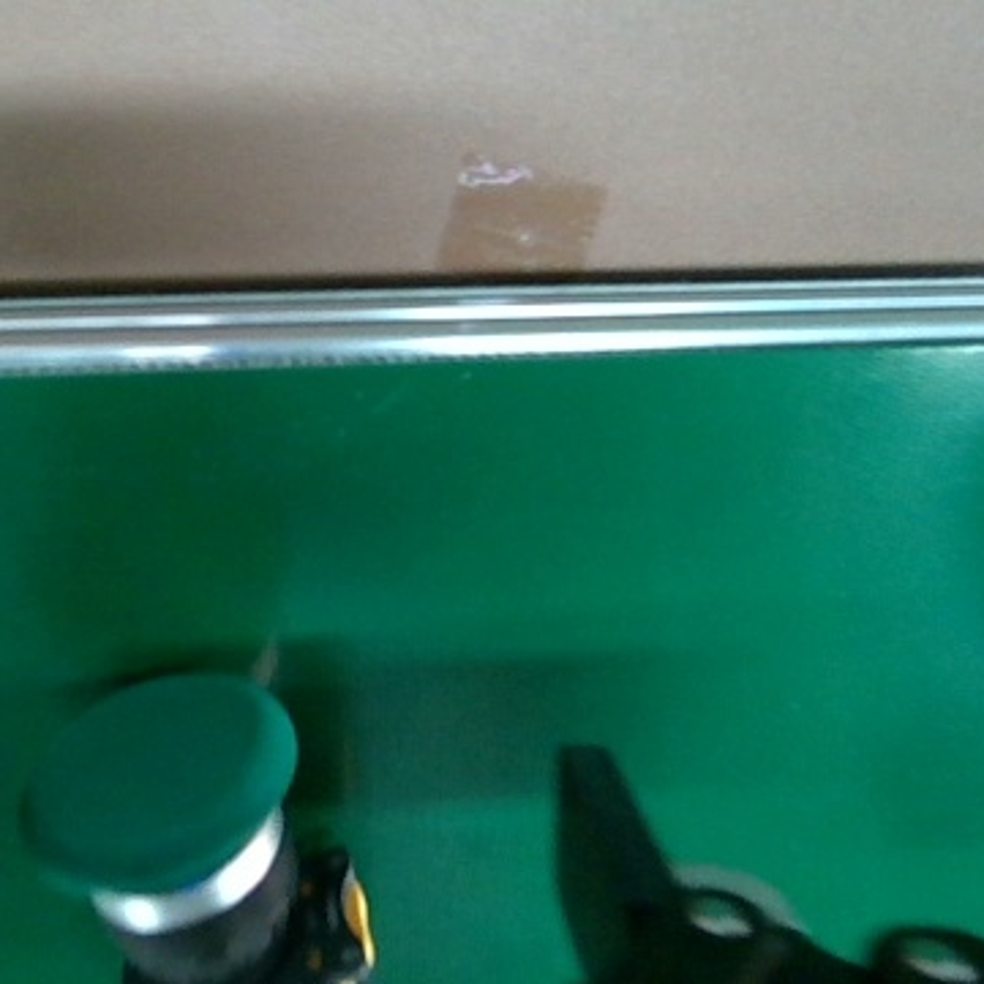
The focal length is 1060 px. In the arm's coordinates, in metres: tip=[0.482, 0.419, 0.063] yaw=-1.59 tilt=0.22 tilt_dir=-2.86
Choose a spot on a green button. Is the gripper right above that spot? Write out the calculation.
Green button: at (164, 783)
Going straight down, the gripper lands at: (281, 780)
Gap right in the picture ~ -0.015 m
Gap up in the picture ~ 0.015 m
Picture right, in the arm's axes = (cos(yaw), sin(yaw)) = (cos(-1.59), sin(-1.59)) = (-0.019, -1.000)
Picture up, in the arm's axes = (-sin(yaw), cos(yaw)) = (1.000, -0.019)
Move = gap right * picture right + gap up * picture up = -0.015 * (-0.019, -1.000) + 0.015 * (1.000, -0.019) = (0.015, 0.015) m
New position = tip + move = (0.482, 0.419) + (0.015, 0.015) = (0.497, 0.434) m
Distance to move = sqrt(0.015**2 + 0.015**2) = 0.021 m
Lined up (within 0.02 m)? 0.021 >= 0.02, so no
